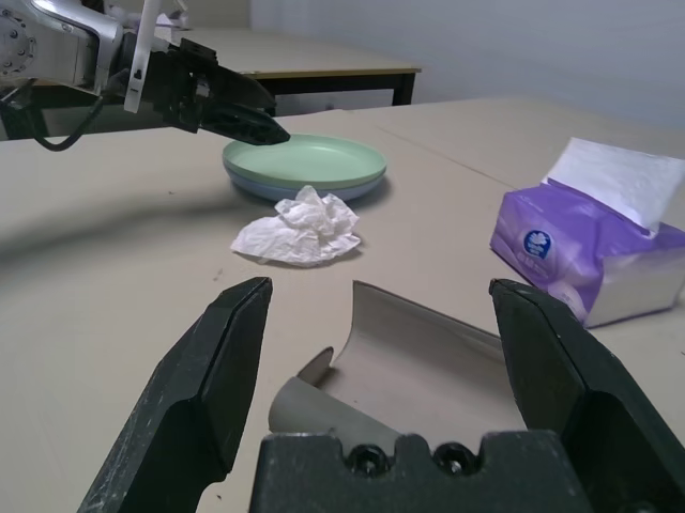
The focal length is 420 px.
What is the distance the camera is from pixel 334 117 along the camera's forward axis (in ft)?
2.56

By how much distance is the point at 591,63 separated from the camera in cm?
130.2

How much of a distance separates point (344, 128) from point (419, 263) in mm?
410

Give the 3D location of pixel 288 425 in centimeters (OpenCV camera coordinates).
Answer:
(-2.4, 8.4, 20.4)

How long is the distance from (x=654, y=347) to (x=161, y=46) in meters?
0.43

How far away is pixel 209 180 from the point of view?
0.48 m

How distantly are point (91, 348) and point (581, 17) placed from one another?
1.57 metres

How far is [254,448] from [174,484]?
5.84 inches

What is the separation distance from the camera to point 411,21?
5.947 feet

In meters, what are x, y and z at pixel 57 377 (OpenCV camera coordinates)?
(-0.155, 0.070, 0.232)

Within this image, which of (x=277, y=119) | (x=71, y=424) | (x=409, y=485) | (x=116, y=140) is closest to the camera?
(x=409, y=485)

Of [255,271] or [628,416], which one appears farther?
[255,271]

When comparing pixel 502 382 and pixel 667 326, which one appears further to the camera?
pixel 667 326

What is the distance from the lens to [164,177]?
1.560ft

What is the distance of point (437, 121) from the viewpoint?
820 mm

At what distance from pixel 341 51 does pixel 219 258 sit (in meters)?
1.51

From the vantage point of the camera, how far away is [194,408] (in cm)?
7.6

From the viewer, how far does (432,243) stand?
0.40 m

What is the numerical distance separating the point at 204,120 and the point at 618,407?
13.86 inches

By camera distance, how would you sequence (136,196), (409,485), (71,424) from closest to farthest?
(409,485) < (71,424) < (136,196)

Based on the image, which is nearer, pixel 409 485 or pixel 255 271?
pixel 409 485

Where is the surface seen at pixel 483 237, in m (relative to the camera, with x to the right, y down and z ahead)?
(0.145, -0.015, 0.420)

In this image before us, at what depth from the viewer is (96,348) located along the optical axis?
0.828 feet
